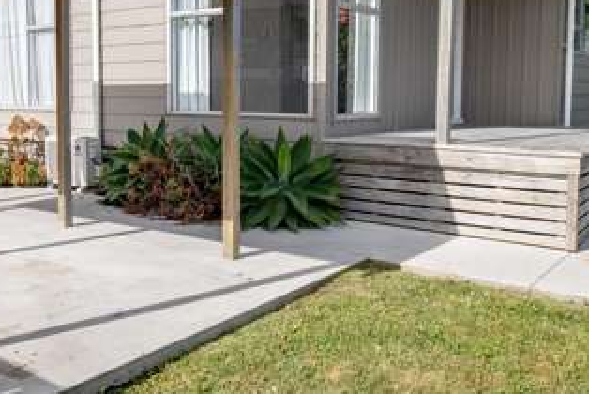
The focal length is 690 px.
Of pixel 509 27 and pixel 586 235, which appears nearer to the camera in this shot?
pixel 586 235

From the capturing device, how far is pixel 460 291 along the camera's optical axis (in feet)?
14.4

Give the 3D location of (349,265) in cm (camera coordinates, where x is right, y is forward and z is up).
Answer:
(35, 474, -45)

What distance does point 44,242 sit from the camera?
4960 millimetres

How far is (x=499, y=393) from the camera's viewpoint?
119 inches

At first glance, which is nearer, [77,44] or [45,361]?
[45,361]

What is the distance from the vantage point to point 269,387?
115 inches

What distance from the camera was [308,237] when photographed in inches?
218

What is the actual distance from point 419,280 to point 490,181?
4.83 ft

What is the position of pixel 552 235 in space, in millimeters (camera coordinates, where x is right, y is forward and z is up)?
(1883, 5520, -266)

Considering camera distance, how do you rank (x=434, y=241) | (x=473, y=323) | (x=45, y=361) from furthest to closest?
(x=434, y=241)
(x=473, y=323)
(x=45, y=361)

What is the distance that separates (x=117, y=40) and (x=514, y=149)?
424 centimetres

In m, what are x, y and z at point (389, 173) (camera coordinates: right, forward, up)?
(0.79, 6.09, 0.21)

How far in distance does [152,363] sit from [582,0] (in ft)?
27.5

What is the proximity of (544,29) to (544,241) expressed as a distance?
13.9ft

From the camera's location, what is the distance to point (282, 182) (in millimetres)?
5846

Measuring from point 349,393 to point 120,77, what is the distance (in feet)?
17.6

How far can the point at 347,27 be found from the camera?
6521mm

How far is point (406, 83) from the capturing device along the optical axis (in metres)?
7.60

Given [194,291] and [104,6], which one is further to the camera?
[104,6]

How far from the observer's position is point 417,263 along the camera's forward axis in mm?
4911

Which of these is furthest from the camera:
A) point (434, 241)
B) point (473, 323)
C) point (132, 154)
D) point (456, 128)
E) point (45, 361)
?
point (456, 128)

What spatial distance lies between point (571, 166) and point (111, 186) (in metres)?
4.01
